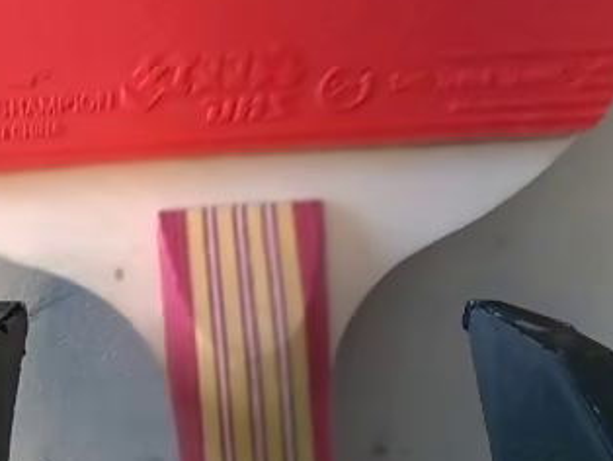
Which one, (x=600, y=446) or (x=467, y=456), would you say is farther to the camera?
(x=467, y=456)

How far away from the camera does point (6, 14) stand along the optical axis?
0.329ft

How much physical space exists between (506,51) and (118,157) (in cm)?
5.3

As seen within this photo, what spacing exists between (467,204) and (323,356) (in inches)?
1.13

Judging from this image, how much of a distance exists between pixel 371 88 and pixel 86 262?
0.148ft

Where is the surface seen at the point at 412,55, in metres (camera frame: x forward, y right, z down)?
(0.107, 0.014, -0.023)

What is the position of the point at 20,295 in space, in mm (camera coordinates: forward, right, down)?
(116, -45, 10)

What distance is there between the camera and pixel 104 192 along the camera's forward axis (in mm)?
104

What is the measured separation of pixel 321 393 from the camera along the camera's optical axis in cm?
10.6

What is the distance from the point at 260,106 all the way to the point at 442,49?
2.5cm

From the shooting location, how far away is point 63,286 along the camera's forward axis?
0.12 m

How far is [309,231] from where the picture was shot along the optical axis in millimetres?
106

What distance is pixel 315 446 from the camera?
10.6cm

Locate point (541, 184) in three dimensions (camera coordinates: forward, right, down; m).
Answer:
(0.125, 0.035, -0.007)

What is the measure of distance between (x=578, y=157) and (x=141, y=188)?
6.7 centimetres

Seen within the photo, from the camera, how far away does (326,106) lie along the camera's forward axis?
106 millimetres

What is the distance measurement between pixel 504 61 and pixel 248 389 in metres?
0.06

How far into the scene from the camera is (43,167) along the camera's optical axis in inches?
4.02

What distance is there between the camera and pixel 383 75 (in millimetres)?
107
